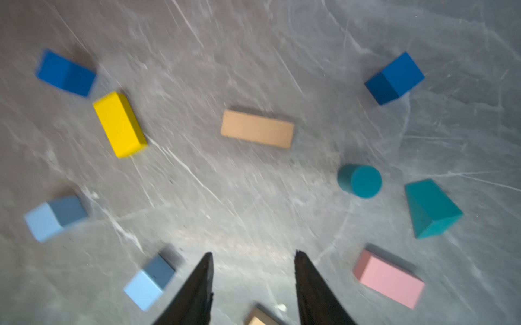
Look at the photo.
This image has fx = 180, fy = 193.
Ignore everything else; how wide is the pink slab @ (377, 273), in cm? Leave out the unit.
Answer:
3.1
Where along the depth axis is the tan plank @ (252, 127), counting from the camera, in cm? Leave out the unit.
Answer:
19.2
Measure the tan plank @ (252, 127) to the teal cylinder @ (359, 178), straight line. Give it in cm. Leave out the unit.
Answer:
11.4
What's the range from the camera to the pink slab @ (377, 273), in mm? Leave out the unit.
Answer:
189
